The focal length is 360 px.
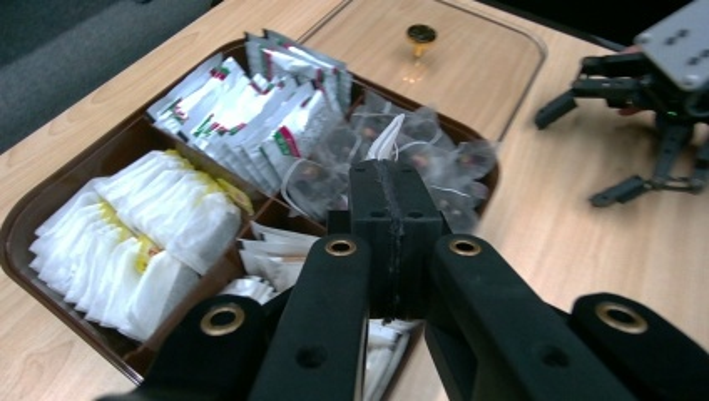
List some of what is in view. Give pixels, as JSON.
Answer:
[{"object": "white tag", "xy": [385, 137]}, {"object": "clear sachet", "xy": [313, 177]}]

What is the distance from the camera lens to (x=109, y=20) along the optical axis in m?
1.442

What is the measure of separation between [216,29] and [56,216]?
0.909 feet

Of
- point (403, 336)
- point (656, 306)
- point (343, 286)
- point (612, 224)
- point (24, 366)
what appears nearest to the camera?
point (343, 286)

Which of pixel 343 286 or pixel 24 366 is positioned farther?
pixel 24 366

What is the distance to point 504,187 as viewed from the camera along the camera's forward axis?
0.325 m

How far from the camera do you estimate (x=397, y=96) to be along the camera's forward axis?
0.948 feet

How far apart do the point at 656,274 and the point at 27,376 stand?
0.461 metres

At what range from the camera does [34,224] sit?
0.773 feet

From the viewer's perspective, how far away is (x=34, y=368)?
0.236 m

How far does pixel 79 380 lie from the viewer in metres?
0.234

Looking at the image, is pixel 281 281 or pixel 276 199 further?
pixel 276 199

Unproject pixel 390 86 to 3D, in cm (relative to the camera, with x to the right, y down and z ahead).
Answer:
(3.8, -12.1, 38.3)

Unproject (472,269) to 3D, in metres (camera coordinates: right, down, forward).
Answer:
(0.023, 0.013, 0.070)

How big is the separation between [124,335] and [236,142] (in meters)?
0.141

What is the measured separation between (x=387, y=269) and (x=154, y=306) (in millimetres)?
198

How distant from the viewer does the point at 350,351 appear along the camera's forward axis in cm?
5.2

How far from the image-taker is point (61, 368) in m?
0.237
